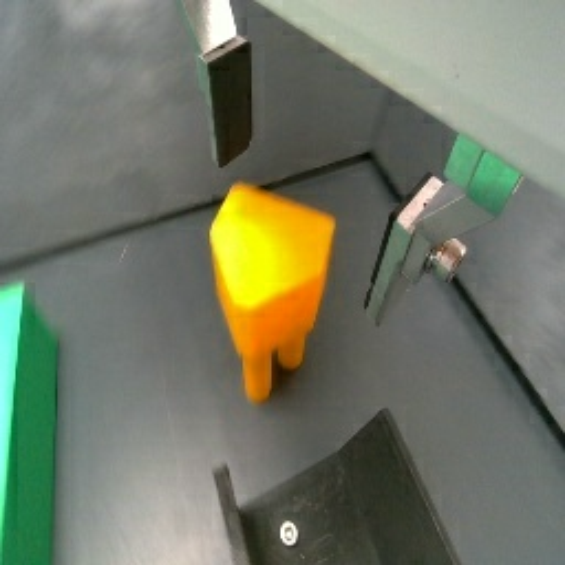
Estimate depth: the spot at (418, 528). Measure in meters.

0.186 meters.

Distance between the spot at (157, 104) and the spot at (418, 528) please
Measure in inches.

12.4 inches.

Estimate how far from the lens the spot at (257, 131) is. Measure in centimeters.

34.0 centimeters.

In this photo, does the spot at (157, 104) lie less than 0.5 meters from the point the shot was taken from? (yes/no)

Yes.

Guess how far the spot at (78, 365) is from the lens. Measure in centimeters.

25.9 centimeters.

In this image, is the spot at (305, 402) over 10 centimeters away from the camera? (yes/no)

Yes.

